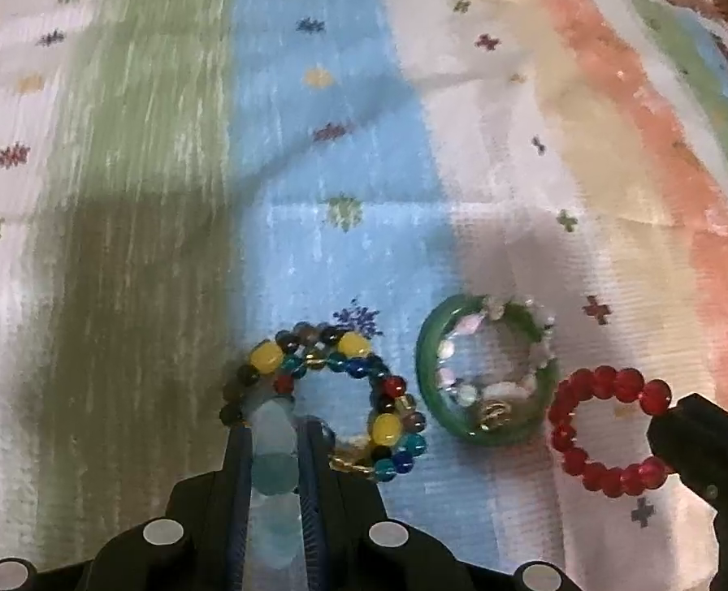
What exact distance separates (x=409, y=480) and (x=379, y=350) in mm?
61

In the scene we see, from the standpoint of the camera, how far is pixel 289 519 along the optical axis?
121mm

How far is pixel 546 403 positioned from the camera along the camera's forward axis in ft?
0.763

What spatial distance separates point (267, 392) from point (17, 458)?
0.114 metres

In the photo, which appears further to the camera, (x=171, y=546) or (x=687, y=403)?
(x=687, y=403)

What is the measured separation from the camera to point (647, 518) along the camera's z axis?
0.715ft

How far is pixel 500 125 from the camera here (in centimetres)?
30.6

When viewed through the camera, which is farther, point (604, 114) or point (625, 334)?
point (604, 114)

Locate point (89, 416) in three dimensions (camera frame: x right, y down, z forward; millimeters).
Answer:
(-113, 51, 181)

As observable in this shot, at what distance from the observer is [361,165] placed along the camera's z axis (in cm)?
26.9

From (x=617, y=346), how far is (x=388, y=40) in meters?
0.257

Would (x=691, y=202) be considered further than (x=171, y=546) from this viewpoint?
Yes

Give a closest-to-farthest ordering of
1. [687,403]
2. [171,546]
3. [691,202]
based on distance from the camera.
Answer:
[171,546] < [687,403] < [691,202]

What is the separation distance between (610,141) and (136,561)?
1.293ft

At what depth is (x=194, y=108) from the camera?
26.8cm

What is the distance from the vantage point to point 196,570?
0.217 ft

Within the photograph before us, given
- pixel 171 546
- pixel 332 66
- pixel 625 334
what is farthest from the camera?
pixel 332 66

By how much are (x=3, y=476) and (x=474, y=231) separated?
259mm

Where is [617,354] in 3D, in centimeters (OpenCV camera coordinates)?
(14.5, 3.1, 25.6)

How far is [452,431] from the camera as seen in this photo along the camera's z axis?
0.218 meters

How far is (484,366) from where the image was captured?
0.776 feet

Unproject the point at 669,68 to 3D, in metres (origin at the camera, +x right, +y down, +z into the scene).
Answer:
(0.366, -0.260, 0.459)

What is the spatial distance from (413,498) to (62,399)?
0.157 m
